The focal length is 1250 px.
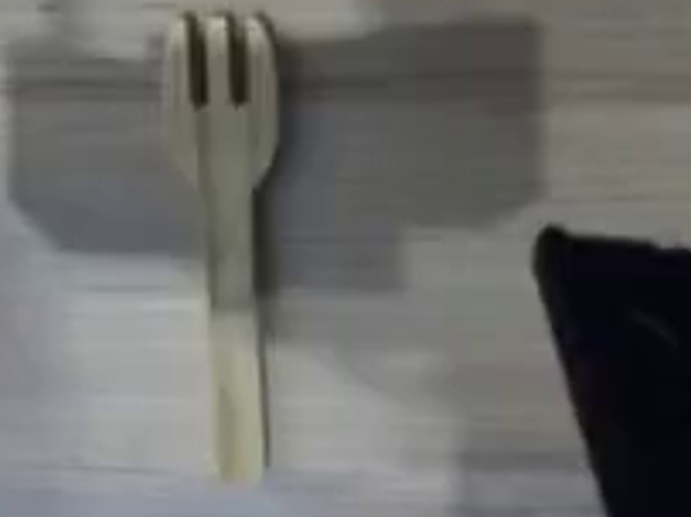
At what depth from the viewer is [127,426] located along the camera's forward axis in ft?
0.988

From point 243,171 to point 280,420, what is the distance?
0.063 metres

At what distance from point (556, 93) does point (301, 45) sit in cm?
5.4

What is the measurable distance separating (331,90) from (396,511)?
0.346 feet

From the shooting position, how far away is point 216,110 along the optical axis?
0.267 m

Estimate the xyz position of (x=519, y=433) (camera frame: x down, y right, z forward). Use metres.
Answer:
(0.040, 0.039, 0.295)

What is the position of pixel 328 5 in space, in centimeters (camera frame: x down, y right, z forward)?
(-5.3, -0.4, 25.8)

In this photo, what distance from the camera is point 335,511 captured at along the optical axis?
30.6 centimetres

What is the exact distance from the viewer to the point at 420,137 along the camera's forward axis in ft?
0.880

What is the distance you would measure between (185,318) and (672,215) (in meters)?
0.110

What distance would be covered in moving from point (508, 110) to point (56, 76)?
98mm

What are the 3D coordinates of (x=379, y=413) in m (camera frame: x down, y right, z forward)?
(0.036, 0.007, 0.295)

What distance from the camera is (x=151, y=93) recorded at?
0.879ft

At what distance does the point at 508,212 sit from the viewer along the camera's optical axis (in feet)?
0.898

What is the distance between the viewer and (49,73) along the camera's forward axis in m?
0.267

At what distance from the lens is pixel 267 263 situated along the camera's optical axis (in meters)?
0.282

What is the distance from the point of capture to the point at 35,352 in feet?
0.967
